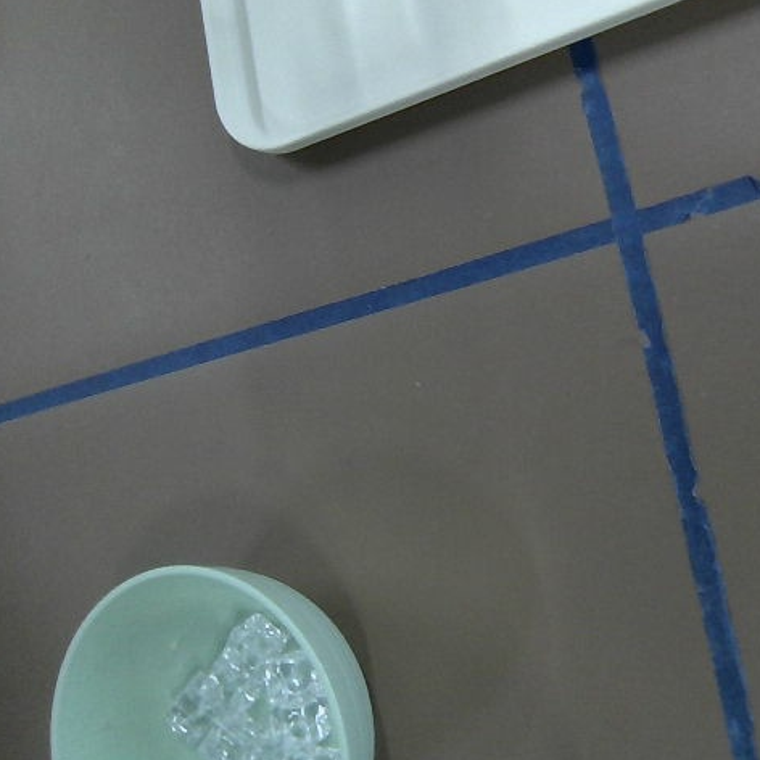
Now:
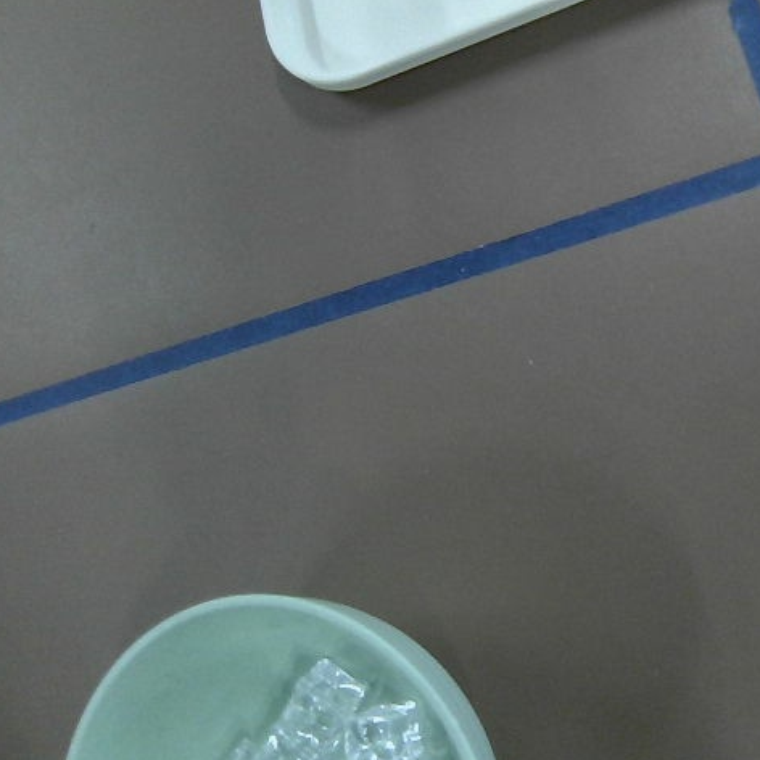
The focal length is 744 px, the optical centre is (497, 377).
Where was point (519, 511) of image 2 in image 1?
[406, 503]
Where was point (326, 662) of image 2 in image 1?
[258, 616]
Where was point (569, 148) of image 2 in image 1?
[453, 209]
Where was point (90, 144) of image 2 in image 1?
[86, 186]
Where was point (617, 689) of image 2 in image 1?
[473, 645]
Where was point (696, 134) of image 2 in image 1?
[550, 201]
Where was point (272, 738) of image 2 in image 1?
[214, 673]
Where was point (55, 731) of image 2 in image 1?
[64, 659]
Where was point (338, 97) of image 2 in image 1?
[276, 157]
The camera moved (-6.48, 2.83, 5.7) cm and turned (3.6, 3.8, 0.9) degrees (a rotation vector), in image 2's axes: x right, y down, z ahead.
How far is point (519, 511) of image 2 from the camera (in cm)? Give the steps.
Same point in image 1: (406, 503)
Lens distortion: small
With the camera's turn undone = (406, 503) rotated by (-3.6, -3.8, -0.9) degrees = (356, 555)
Shift in x = 356 − 519 = -163 px
Pixels from centre = 356 − 497 = -141 px
Depth = (focal length × move right − pixels from centre × move ahead) / shift = (744 × (-6.48) − (-141) × 5.7) / (-163) = (-4821.12 − (-803.7)) / (-163) = -4017.42 / (-163) = 24.6 cm
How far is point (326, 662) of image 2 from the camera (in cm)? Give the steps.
Same point in image 1: (258, 616)
Lens distortion: small
With the camera's turn undone = (258, 616) rotated by (-3.6, -3.8, -0.9) degrees = (200, 680)
Shift in x = 200 − 326 = -126 px
Pixels from centre = 200 − 497 = -297 px
Depth = (focal length × move right − pixels from centre × move ahead) / shift = (744 × (-6.48) − (-297) × 5.7) / (-126) = (-4821.12 − (-1692.9)) / (-126) = -3128.22 / (-126) = 24.8 cm
